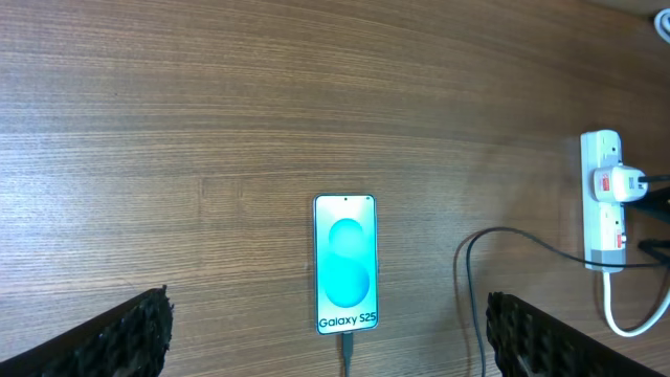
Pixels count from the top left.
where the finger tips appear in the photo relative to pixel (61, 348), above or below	above
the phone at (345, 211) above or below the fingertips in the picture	above
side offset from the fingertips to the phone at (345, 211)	right: 11 mm
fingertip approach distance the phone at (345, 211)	248 mm
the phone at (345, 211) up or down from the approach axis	down
